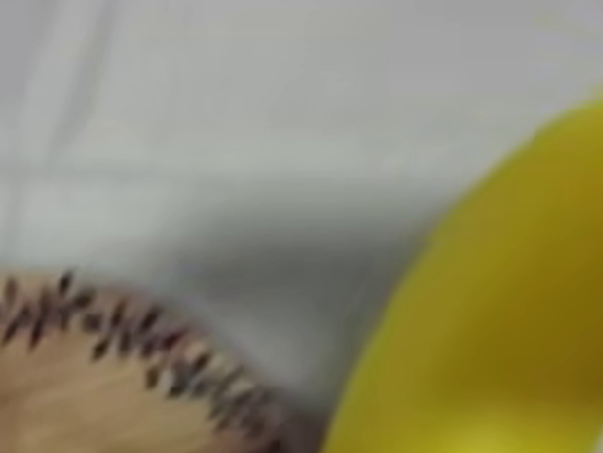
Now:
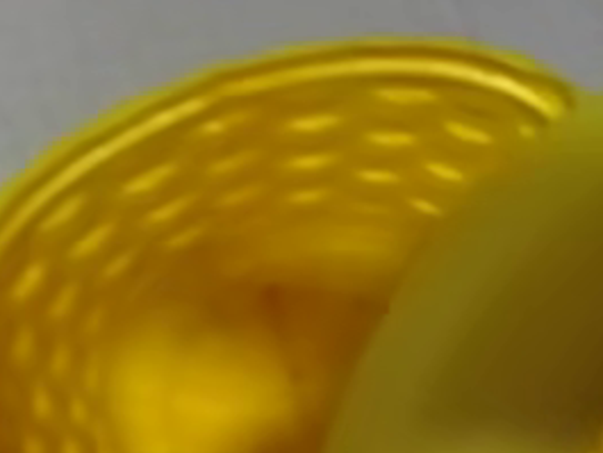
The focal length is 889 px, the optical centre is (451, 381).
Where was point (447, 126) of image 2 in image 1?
out of view
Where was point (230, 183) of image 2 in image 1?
out of view
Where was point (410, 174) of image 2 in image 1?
out of view
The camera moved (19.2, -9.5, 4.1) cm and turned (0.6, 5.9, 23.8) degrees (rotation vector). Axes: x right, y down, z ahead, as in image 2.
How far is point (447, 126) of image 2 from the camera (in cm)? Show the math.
Same point in image 1: out of view, so can't triangulate
Estimated depth ~ 24.8 cm
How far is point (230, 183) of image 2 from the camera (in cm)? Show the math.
Same point in image 1: out of view, so can't triangulate
Estimated depth ~ 25.8 cm
